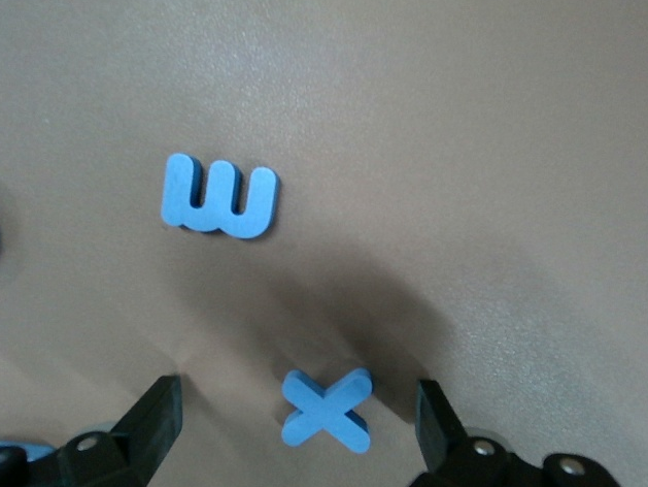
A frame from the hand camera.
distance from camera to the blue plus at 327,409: 5.5 inches
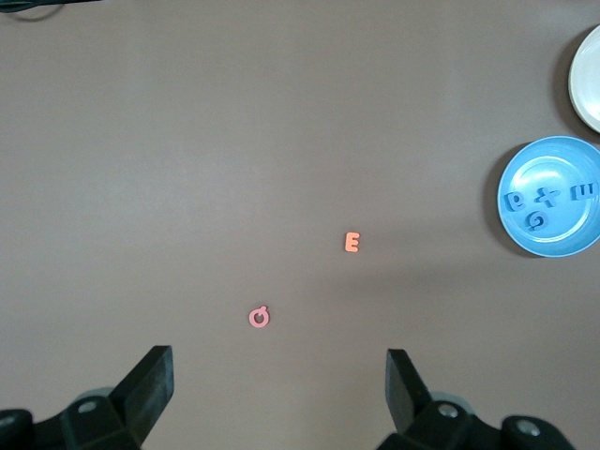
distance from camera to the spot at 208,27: 23.4 inches
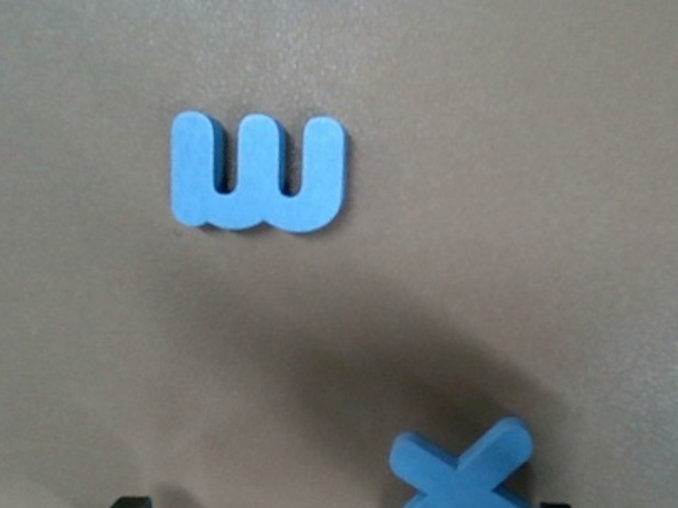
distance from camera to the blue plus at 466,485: 5.6 inches
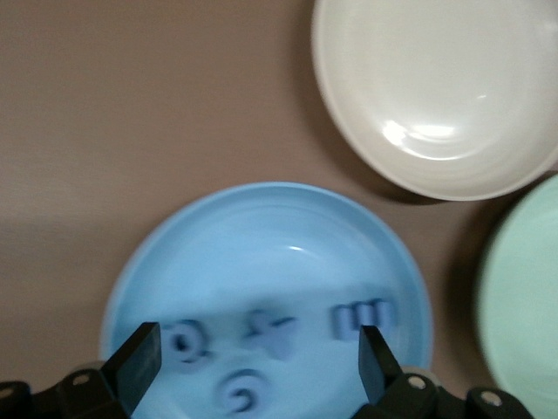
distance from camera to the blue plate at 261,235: 8.6 inches
